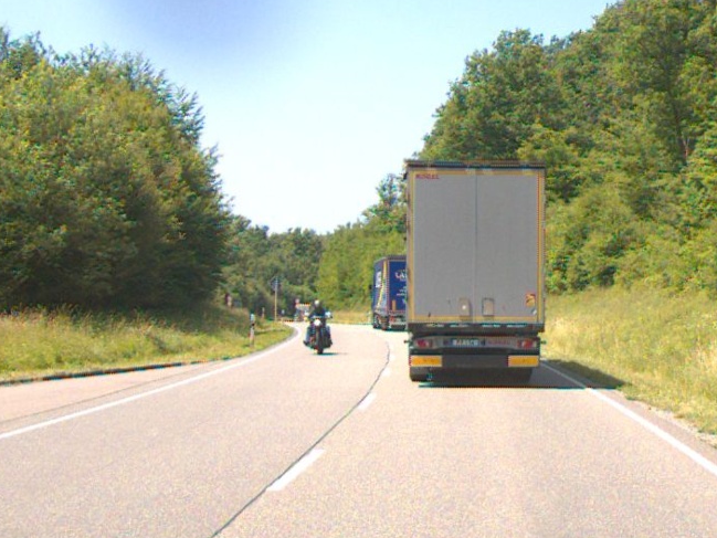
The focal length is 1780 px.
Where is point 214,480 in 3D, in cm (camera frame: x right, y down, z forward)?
(-124, 175, 1564)

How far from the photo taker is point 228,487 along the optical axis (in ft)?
49.7

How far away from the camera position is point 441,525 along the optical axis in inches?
488

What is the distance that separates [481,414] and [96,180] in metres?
36.0

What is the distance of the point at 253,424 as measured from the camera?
22.8 metres

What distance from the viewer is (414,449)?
19048 millimetres

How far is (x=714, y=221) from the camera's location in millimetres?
62231

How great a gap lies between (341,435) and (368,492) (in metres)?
6.17

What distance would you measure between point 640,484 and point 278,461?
4020 mm

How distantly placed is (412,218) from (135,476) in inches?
634

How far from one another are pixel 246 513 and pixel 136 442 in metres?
6.94

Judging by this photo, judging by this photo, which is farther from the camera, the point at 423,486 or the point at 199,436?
the point at 199,436

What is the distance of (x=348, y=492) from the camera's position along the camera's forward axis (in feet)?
48.2

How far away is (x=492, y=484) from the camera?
15.3 metres

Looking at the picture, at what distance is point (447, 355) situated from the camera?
32796 mm

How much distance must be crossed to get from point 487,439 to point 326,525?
777 cm

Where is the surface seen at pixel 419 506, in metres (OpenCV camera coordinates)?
(0.47, 1.73, 13.66)

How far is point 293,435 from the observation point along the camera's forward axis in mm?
20906

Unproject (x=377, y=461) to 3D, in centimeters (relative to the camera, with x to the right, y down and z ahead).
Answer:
(19, 181, 1757)
